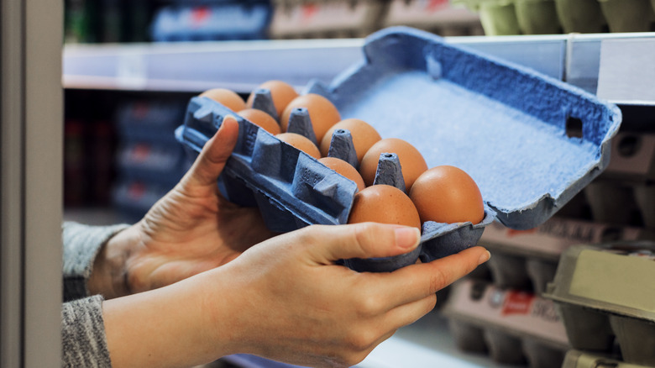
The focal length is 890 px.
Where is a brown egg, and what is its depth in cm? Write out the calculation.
Location: (448, 196)
Edge pixels: (412, 186), (484, 207)
Apparent size = √((484 − 412)² + (207 − 186)²) = 75 px
True size ≈ 4.4 cm
Depth = focal length × true size ÷ apparent size = 890 × 4.4 ÷ 75 = 52.2 cm
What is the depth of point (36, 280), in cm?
42.8
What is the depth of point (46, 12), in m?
0.427
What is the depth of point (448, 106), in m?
0.672
